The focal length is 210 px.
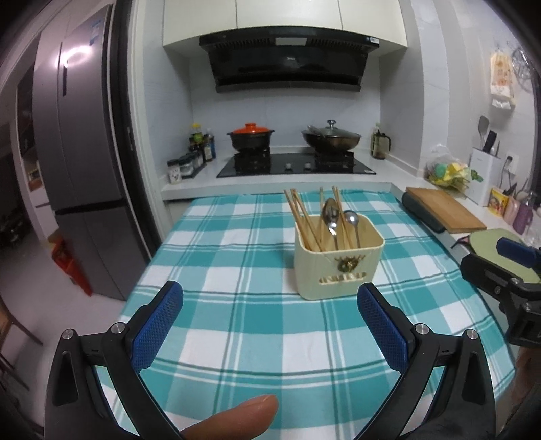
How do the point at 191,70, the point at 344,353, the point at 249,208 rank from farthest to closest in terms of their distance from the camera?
the point at 191,70, the point at 249,208, the point at 344,353

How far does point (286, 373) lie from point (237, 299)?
18.5 centimetres

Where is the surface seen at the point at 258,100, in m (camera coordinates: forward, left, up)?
(1.145, 0.065, 0.776)

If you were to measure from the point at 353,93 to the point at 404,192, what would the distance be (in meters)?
0.828

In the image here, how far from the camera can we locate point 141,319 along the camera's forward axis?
0.071 meters

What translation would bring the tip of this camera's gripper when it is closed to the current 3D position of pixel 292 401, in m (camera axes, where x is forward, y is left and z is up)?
(0.090, -0.035, -0.223)

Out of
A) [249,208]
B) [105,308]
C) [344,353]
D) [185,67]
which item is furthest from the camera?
[105,308]

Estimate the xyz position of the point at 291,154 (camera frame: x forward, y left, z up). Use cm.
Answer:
(122.4, -13.7, 42.6)

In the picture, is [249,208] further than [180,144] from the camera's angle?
No

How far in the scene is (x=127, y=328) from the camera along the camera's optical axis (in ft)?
0.208

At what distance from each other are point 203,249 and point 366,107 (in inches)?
51.77

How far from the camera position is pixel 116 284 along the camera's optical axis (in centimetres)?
111.9

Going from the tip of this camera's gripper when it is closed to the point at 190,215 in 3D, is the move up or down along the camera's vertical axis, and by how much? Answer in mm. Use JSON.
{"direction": "up", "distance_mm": 67}

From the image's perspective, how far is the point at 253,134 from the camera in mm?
941

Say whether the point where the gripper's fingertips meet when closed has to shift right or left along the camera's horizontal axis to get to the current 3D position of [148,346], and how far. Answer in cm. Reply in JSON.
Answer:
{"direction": "left", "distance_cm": 5.1}

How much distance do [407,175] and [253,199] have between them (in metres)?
0.800

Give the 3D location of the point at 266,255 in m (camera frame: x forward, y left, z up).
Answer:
(0.524, 0.007, -0.079)

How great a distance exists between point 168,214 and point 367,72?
58.28 inches

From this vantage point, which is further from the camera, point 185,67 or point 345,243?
point 185,67

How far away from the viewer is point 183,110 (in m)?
1.028

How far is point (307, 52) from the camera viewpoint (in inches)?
32.50

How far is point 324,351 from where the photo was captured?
0.962 feet

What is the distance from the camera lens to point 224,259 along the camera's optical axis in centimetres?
51.3

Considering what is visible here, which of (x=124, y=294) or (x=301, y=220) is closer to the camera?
(x=301, y=220)

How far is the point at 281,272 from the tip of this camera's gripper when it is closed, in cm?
34.8

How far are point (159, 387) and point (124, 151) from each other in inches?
32.28

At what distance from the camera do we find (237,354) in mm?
298
